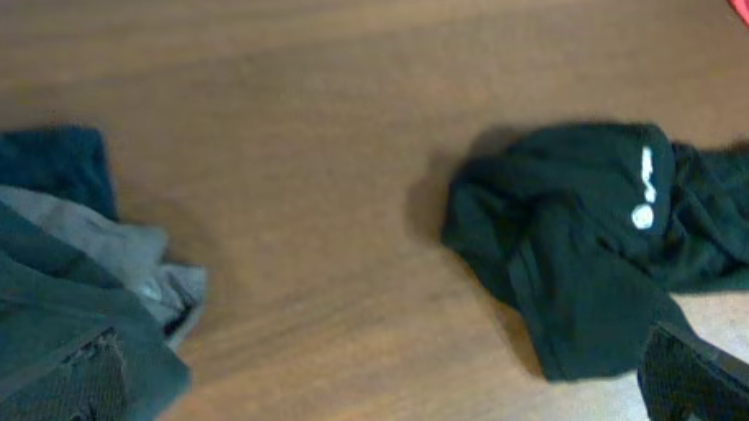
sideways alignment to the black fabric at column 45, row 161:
left: 0.267 metres
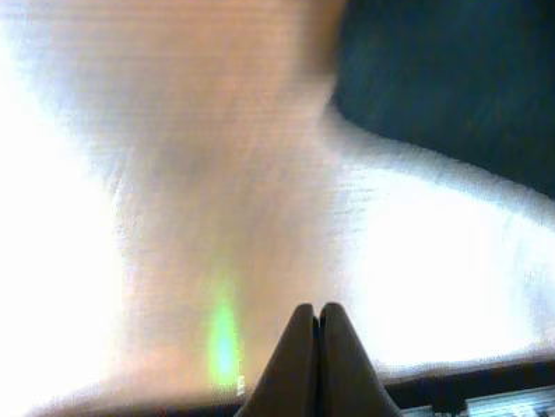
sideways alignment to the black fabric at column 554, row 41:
right: 0.044 metres
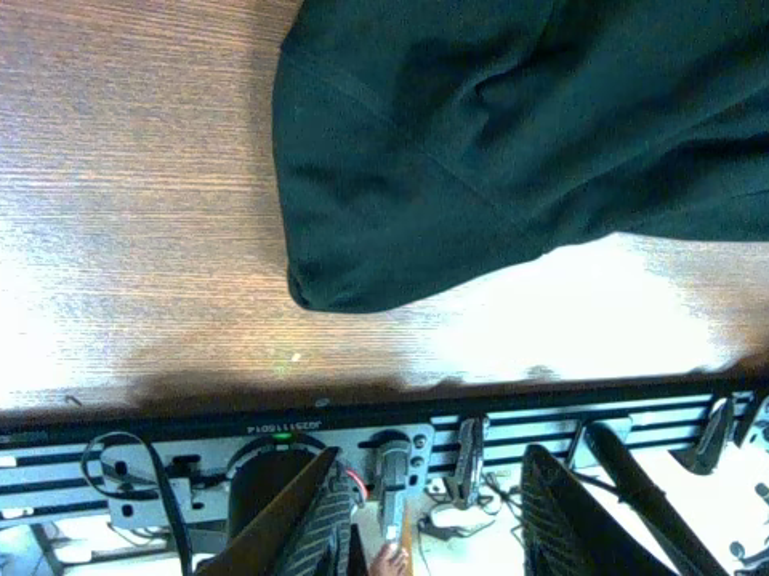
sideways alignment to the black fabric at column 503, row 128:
right: 0.036 metres
